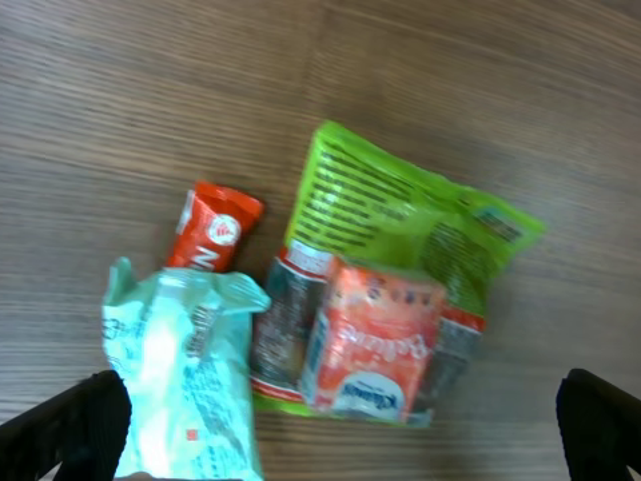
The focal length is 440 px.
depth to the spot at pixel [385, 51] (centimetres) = 22.3
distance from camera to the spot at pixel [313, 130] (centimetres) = 22.4
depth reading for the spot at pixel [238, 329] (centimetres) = 21.5
